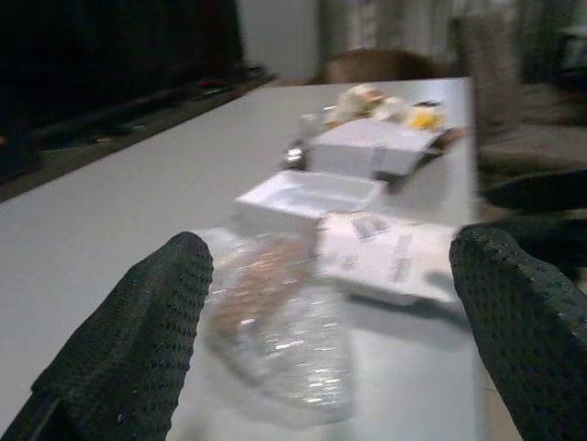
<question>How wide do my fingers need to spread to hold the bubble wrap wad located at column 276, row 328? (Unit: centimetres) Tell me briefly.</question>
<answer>10.7 cm wide.</answer>
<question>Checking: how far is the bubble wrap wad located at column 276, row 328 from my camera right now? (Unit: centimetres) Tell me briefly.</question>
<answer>It's 26.2 cm away.</answer>
